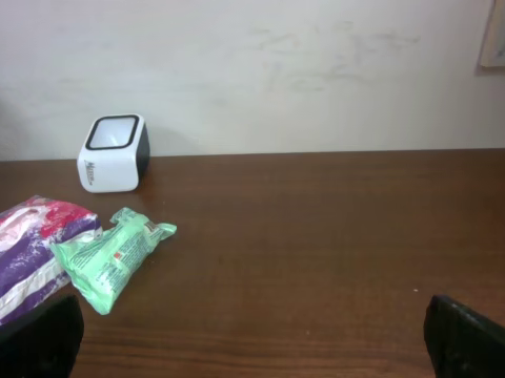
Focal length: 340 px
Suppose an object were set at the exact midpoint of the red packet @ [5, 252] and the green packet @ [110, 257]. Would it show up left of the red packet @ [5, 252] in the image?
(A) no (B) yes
A
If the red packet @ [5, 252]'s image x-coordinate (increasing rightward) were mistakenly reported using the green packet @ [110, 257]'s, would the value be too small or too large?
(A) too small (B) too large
B
